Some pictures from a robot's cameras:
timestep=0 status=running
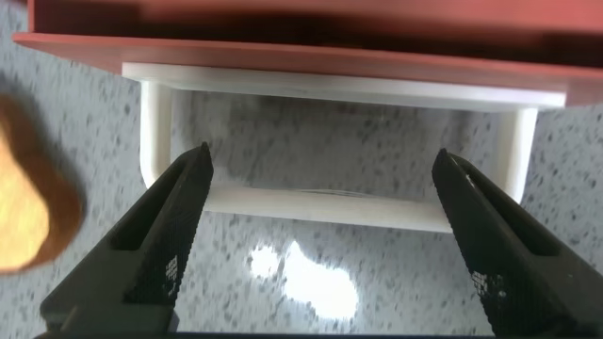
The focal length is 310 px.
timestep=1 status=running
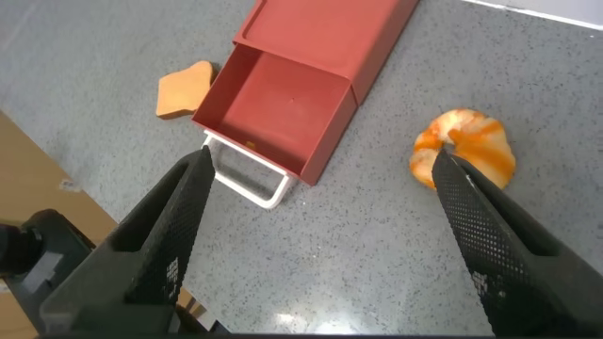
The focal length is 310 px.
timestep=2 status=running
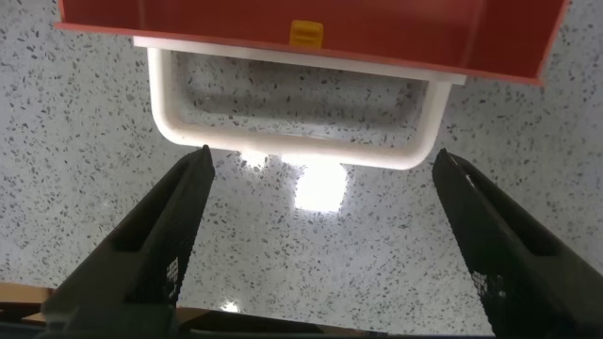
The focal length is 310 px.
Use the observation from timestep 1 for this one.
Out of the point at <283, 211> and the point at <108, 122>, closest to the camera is the point at <283, 211>.
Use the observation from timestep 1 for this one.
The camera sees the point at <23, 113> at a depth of 70cm.
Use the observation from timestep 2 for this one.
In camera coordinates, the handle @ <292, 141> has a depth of 16cm.
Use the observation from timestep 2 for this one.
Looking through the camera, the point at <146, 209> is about 9cm away.
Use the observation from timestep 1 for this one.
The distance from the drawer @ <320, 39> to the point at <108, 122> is 46cm.
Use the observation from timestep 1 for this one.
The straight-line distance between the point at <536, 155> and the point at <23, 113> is 98cm.
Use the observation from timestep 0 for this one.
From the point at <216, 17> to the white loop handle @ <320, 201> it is 8cm.
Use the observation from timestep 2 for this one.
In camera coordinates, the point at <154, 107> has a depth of 16cm.
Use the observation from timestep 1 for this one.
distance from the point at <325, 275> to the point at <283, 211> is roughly 10cm
